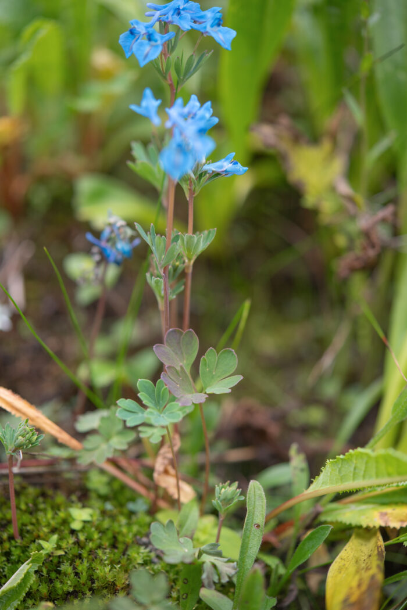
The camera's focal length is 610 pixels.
Estimate the physical length of the leaf cluster located at <183, 363> from the picture.
A. 0.015 m B. 0.025 m C. 0.009 m
B.
What's the overall length of the blue flower cluster located at <187, 137>?
A. 0.028 m B. 0.017 m
A.
Between the blue flower cluster located at <187, 137> and the small green leaflet located at <218, 370>, which is at greater depth?
A. the small green leaflet B. the blue flower cluster
A.
